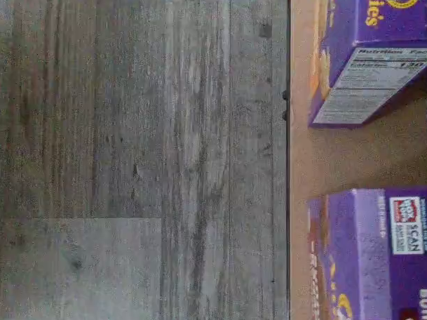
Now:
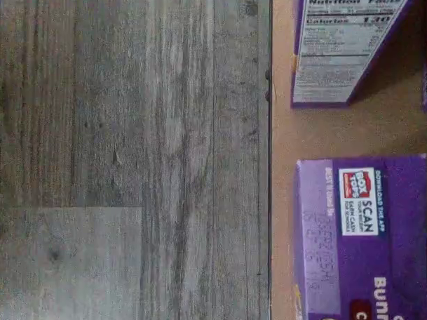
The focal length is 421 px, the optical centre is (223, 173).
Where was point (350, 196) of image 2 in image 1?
[400, 220]
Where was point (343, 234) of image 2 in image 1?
[394, 253]
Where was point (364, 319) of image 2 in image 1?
out of view
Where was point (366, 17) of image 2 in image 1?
[403, 63]
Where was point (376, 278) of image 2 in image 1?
[421, 290]
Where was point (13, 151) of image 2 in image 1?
[35, 164]
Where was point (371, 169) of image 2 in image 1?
[417, 198]
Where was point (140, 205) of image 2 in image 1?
[160, 216]
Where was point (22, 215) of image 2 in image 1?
[44, 225]
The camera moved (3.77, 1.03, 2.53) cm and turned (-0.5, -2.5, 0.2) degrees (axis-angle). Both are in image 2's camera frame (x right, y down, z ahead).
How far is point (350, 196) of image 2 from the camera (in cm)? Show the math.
In image 1: (400, 220)
Lens distortion: small
Without the rotation = (400, 220) rotated by (0.5, 2.5, -0.2) degrees = (422, 217)
Shift in x = 422 − 350 = 72 px
Pixels from centre = 422 − 223 = 199 px
Depth = (focal length × move right − pixels from centre × move ahead) ÷ shift = (421 × 3.77 − 199 × 2.53) ÷ 72 = (1587.17 − 503.47) ÷ 72 = 1083.7 ÷ 72 = 15.1 cm
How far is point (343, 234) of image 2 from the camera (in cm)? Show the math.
In image 1: (394, 253)
Lens distortion: small
Without the rotation = (394, 253) rotated by (0.5, 2.5, -0.2) degrees = (416, 250)
Shift in x = 416 − 343 = 73 px
Pixels from centre = 416 − 223 = 193 px
Depth = (focal length × move right − pixels from centre × move ahead) ÷ shift = (421 × 3.77 − 193 × 2.53) ÷ 73 = (1587.17 − 488.29) ÷ 73 = 1098.88 ÷ 73 = 15.1 cm
